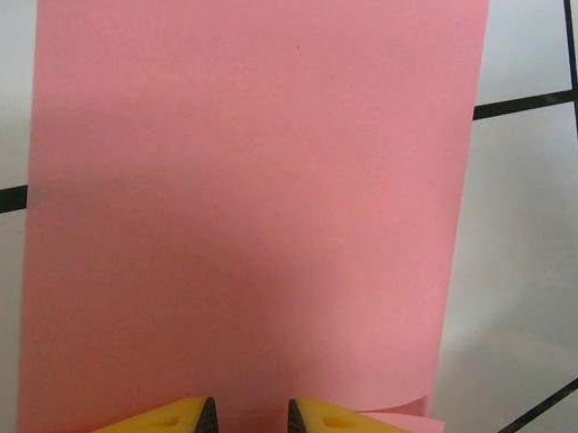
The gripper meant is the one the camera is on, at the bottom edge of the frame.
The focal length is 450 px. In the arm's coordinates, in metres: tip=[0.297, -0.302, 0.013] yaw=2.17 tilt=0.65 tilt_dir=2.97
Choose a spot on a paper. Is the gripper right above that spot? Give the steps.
Paper: pixel (250, 146)
Spot straight below the gripper: (239, 409)
Error right in the picture ≈ 0.001 m
Error up in the picture ≈ 0.058 m
Picture right, in the arm's axes = (cos(yaw), sin(yaw)) = (cos(2.17), sin(2.17)) = (-0.564, 0.826)
Picture up, in the arm's axes = (-sin(yaw), cos(yaw)) = (-0.826, -0.564)
Move = error right × picture right + error up × picture up = 0.001 × (-0.564, 0.826) + 0.058 × (-0.826, -0.564) = (-0.048, -0.032) m
New position = tip + move = (0.297, -0.302) + (-0.048, -0.032) = (0.249, -0.334) m
Distance to move = √((-0.048)² + (-0.032)²) = 0.058 m
Lined up (within 0.02 m)? 0.058 ≥ 0.02, so no
